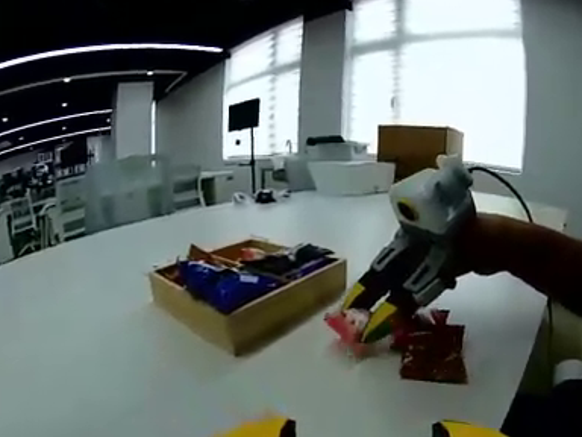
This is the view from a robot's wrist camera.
point (x=343, y=41) z-depth:
2.88 meters
point (x=397, y=85) z-depth:
2.58 meters
point (x=520, y=176) z-depth:
1.86 meters
point (x=485, y=367) z-depth:
0.23 meters
point (x=214, y=90) z-depth:
4.74 meters
point (x=423, y=12) z-depth:
2.25 meters
